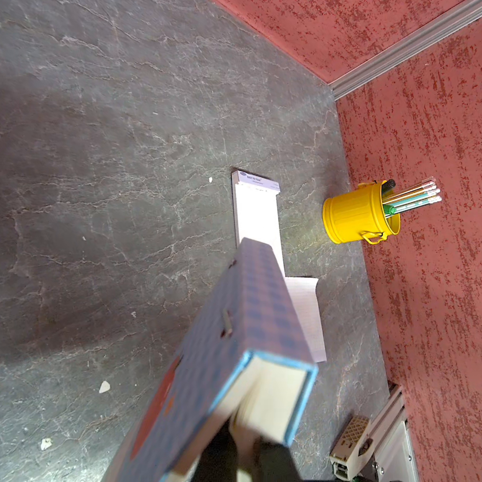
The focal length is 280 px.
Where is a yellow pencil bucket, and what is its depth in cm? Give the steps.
Pixel: (354, 219)
Edges: (326, 231), (383, 208)
Size in pixels = √((383 - 326)² + (231 - 208)²) = 61 px
Physical size ≈ 11.1 cm
Distance = focal length · physical size / size in pixels = 280 · 11.1 / 61 = 51.0 cm
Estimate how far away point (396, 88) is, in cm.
69.0
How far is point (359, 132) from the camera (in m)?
0.75
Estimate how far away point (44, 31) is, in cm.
26.1
